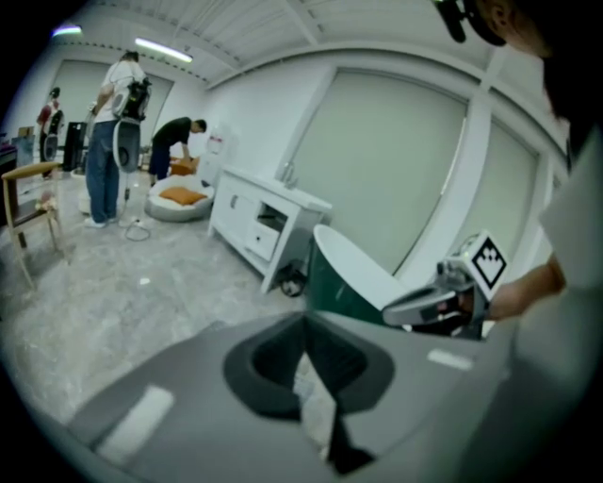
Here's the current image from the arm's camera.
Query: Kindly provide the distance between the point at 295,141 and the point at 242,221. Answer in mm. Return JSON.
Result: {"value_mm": 1097}
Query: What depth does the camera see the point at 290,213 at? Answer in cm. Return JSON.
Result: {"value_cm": 89.0}
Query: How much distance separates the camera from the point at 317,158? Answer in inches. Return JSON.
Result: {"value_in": 54.6}
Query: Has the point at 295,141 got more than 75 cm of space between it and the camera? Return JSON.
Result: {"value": true}
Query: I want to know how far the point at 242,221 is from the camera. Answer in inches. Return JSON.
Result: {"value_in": 44.0}
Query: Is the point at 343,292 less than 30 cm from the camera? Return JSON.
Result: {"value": false}
